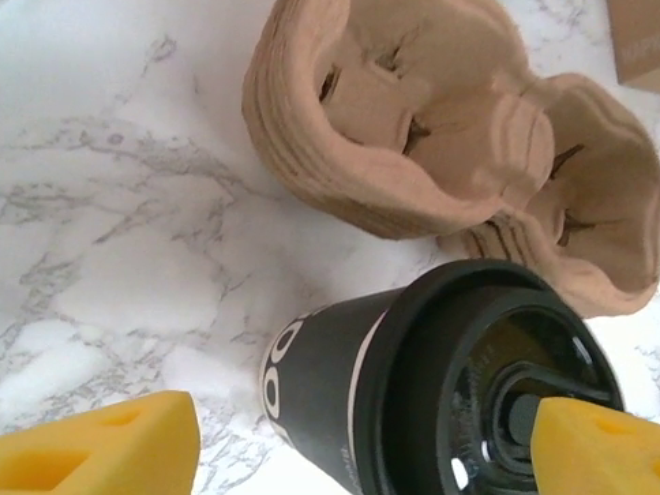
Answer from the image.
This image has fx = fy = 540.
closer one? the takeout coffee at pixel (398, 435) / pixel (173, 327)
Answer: Closer: the takeout coffee at pixel (398, 435)
